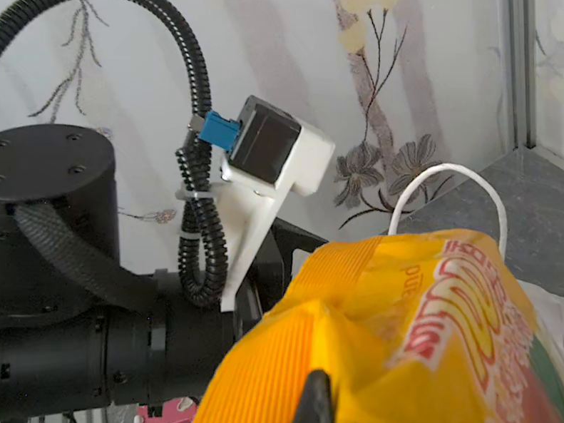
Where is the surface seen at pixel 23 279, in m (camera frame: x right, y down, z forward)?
(-0.102, 0.023, 0.214)

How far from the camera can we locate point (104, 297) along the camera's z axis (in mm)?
222

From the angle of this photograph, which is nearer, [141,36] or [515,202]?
[141,36]

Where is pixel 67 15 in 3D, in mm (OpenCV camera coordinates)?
(-209, -182, 474)

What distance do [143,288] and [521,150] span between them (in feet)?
2.271

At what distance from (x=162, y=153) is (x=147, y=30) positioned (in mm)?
140

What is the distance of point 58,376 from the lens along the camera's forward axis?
0.243 metres

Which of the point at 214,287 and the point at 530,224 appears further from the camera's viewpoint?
the point at 530,224

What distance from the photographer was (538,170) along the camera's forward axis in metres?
0.713

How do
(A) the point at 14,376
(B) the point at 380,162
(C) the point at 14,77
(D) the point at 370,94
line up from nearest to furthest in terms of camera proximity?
(A) the point at 14,376 → (C) the point at 14,77 → (D) the point at 370,94 → (B) the point at 380,162

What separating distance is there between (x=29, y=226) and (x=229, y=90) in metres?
0.410

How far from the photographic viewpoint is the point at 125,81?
0.527 metres

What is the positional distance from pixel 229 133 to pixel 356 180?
510mm

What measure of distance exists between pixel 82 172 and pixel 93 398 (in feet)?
0.345

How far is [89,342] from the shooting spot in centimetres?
24.4

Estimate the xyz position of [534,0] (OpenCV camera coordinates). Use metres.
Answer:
(0.364, -0.283, 0.628)

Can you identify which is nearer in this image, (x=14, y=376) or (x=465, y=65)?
(x=14, y=376)

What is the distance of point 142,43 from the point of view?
0.512 m

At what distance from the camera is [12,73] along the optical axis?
1.599 feet

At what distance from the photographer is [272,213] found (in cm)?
24.0

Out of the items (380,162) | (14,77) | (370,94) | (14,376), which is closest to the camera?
(14,376)

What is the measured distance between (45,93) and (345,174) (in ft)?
1.306

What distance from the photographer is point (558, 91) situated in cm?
67.4
